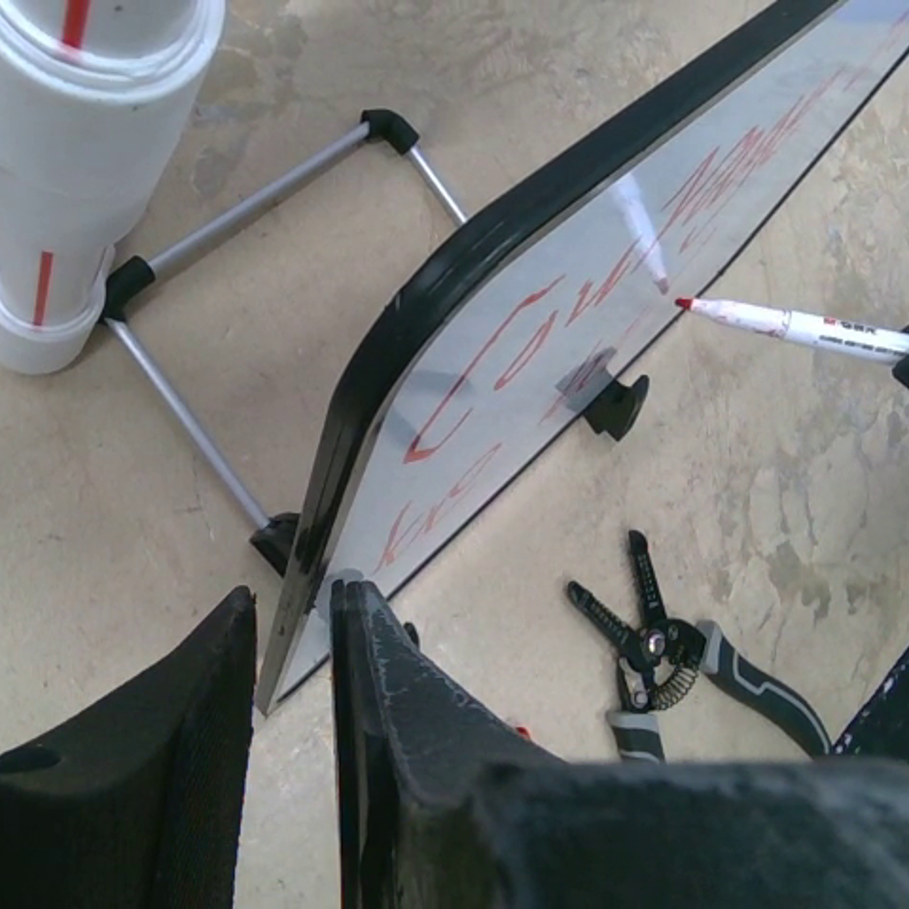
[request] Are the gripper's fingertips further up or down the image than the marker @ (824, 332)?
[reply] The gripper's fingertips are further down in the image.
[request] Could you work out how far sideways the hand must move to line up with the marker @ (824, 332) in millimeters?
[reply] About 152mm right.
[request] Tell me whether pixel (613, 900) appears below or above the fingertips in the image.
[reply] In the image, pixel (613, 900) is below the fingertips.
